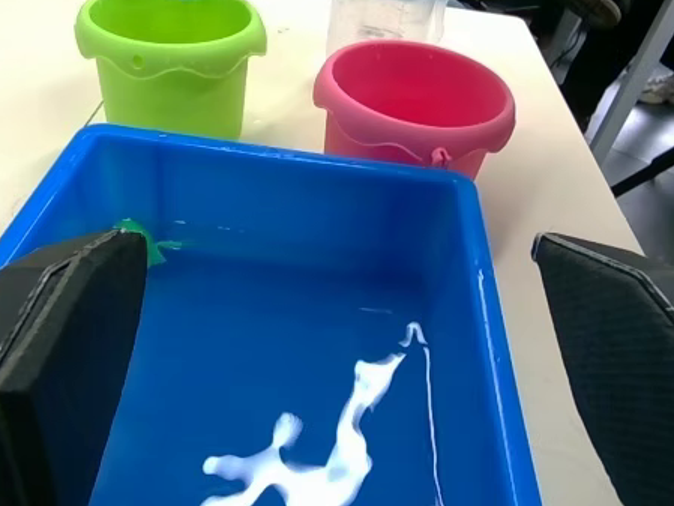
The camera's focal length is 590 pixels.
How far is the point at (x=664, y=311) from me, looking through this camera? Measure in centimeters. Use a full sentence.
From the lens, the point at (x=664, y=311) is about 6.8 cm away.

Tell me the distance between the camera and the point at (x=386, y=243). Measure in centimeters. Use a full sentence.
Relative to the camera, the point at (x=386, y=243) sits at a depth of 30.2 cm.

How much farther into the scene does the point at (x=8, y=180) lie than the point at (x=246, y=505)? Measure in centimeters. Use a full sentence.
The front-to-back separation from the point at (x=246, y=505) back to the point at (x=8, y=180) is 13.7 cm.

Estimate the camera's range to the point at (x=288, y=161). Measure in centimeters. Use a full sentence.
The estimated depth of the point at (x=288, y=161) from the camera is 28.3 cm.

